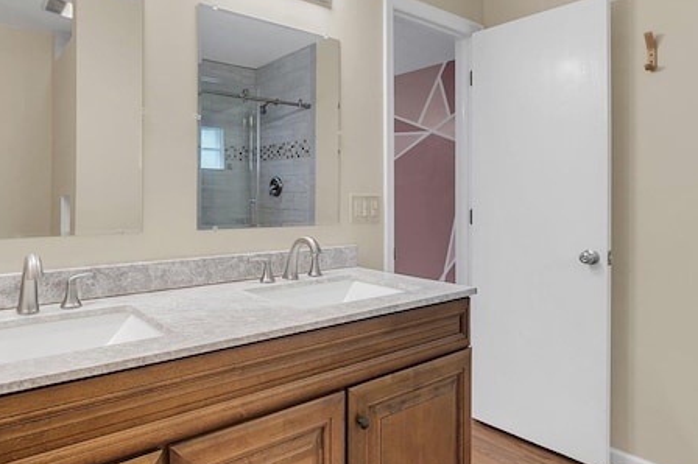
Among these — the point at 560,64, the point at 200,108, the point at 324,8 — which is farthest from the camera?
the point at 560,64

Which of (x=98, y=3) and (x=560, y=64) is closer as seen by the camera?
(x=98, y=3)

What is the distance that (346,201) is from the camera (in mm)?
2062

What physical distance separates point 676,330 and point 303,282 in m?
1.60

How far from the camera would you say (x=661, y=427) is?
228 cm

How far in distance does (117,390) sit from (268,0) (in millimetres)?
1472

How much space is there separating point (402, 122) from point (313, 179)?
260 cm

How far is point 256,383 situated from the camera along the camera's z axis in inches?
42.7

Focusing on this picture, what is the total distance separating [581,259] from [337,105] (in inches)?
49.9

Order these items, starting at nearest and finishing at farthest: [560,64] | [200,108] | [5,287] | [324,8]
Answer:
[5,287]
[200,108]
[324,8]
[560,64]

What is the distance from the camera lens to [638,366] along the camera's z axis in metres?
2.33

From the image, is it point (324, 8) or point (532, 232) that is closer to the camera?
point (324, 8)

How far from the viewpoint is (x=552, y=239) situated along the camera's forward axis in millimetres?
2382

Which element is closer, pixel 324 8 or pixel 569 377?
pixel 324 8

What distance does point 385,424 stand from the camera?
1.37 meters

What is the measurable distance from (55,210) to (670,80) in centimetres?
240

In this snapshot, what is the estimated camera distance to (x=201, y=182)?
5.25 ft

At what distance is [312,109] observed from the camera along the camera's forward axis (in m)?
1.93

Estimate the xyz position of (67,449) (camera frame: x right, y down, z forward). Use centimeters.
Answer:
(-49, 37, 82)

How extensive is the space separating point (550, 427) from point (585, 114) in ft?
4.72

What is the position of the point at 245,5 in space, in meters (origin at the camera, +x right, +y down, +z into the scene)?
(-0.38, -0.83, 1.68)

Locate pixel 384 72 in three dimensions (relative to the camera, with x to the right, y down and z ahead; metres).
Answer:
(0.15, -0.72, 2.16)

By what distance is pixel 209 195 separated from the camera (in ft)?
5.33
